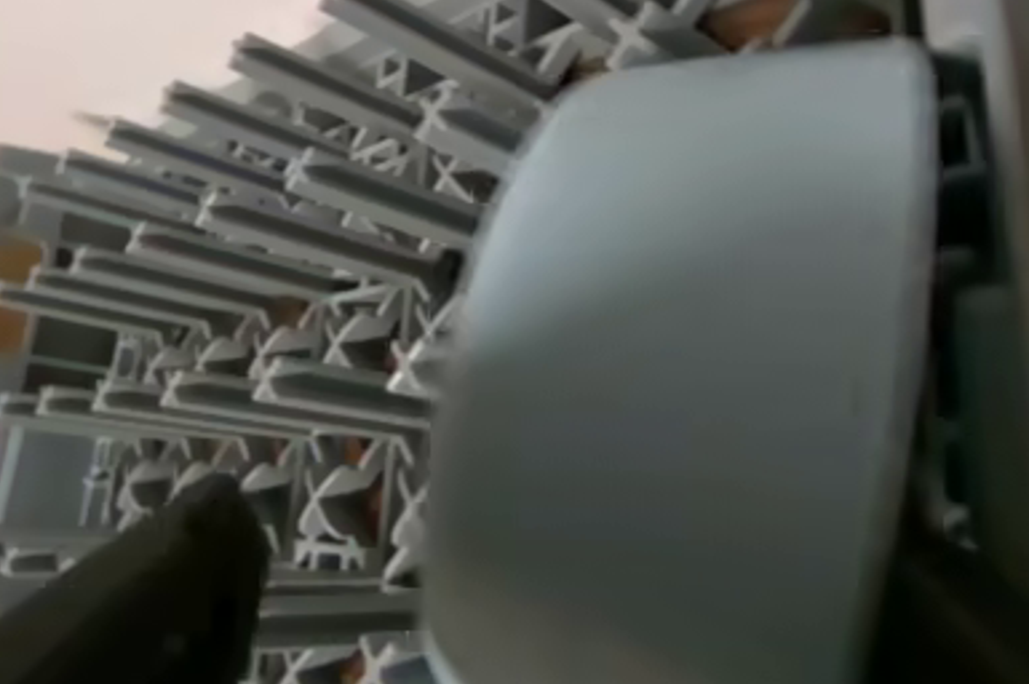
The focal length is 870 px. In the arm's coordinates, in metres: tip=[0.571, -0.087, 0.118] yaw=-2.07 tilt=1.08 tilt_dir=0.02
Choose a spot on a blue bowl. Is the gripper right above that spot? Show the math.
Blue bowl: at (701, 399)
Going straight down, the gripper lands at: (513, 523)
Error right in the picture ≈ 0.028 m
Error up in the picture ≈ 0.009 m
Picture right, in the arm's axes = (cos(yaw), sin(yaw)) = (cos(-2.07), sin(-2.07)) = (-0.479, -0.878)
Picture up, in the arm's axes = (-sin(yaw), cos(yaw)) = (0.878, -0.479)
Move = error right * picture right + error up * picture up = 0.028 * (-0.479, -0.878) + 0.009 * (0.878, -0.479) = (-0.006, -0.029) m
Goal = tip + move = (0.571, -0.087) + (-0.006, -0.029) = (0.565, -0.116) m
Length of the move = sqrt((-0.006)^2 + (-0.029)^2) = 0.030 m
Lined up (within 0.02 m)? 0.030 >= 0.02, so no
